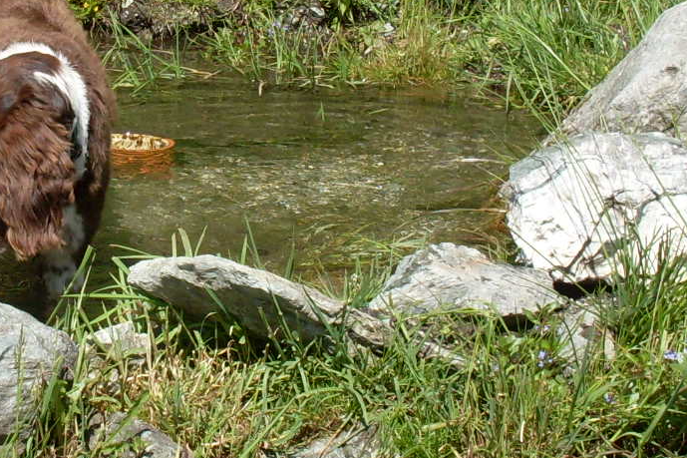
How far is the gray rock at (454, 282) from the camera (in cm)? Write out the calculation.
Opposite edges: (384, 283), (562, 297)
Physical size ~ 27.2 cm
Size in the image = sqrt((562 - 384)**2 + (297 - 283)**2) = 179 px
Focal length ~ 2240 px
Depth = focal length * physical size / size in the image = 2240 * 27.2 / 179 = 340.4 cm
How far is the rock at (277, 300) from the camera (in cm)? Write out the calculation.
Opposite edges: (132, 267), (393, 340)
Physical size ~ 39.3 cm
Size in the image = sqrt((393 - 132)**2 + (340 - 267)**2) = 271 px
Depth = focal length * physical size / size in the image = 2240 * 39.3 / 271 = 324.8 cm
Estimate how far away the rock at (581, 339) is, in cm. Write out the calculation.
Opposite edges: (580, 301), (580, 370)
Physical size ~ 10.1 cm
Size in the image = 370 - 301 = 69 px
Depth = focal length * physical size / size in the image = 2240 * 10.1 / 69 = 327.9 cm
